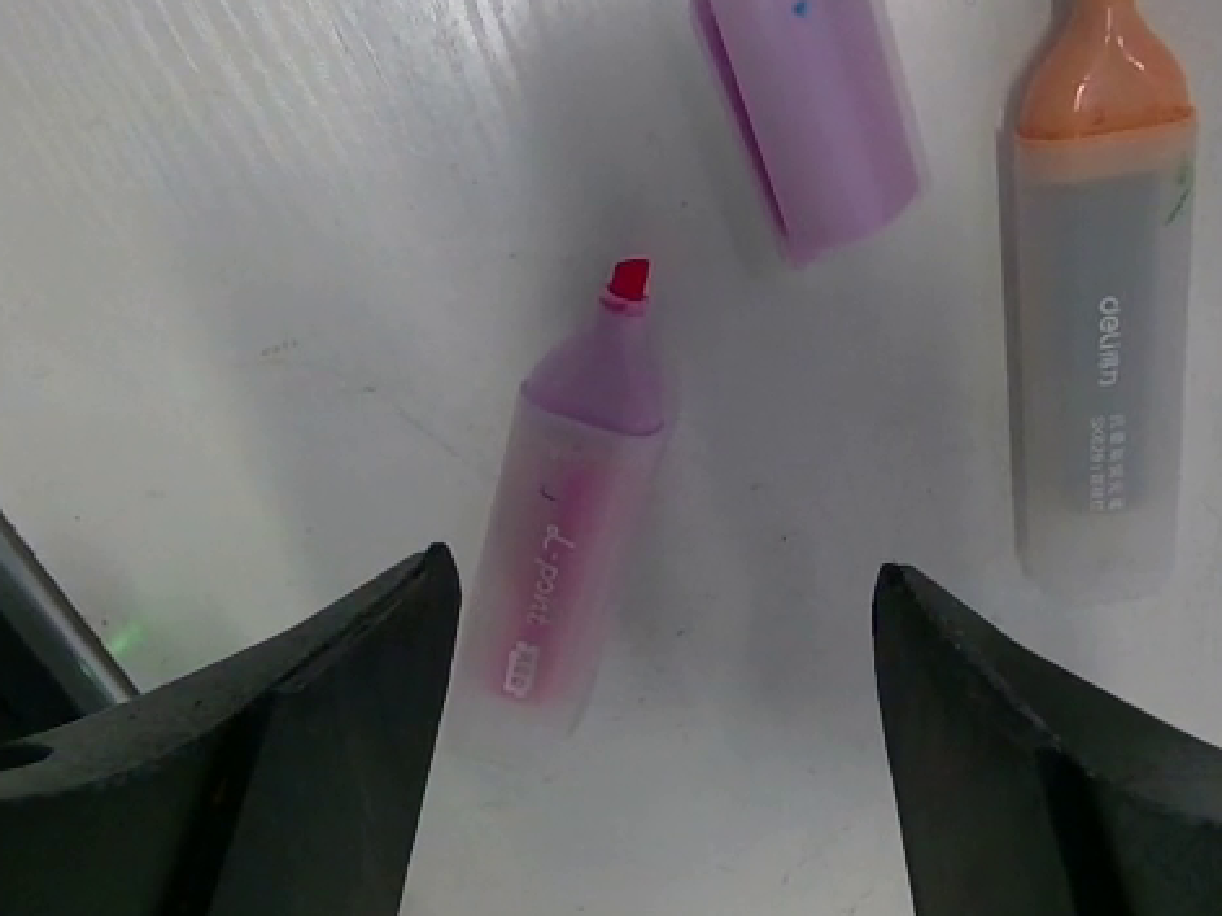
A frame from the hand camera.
(1) Suppose the picture is mirrored left-to-right. Is the purple-pink cap near (779,1) then to the left or right of the pink pen near (590,421)?
Solution: Left.
(2) Quick one: tapping the purple-pink cap near (779,1) to move it farther from the pink pen near (590,421). left or right side, as seen in the image?
Solution: Left.
(3) Once the picture is rotated 180 degrees, which would have the smaller top-origin y pixel value, the pink pen near (590,421) or the purple-pink cap near (779,1)?
Solution: The pink pen.
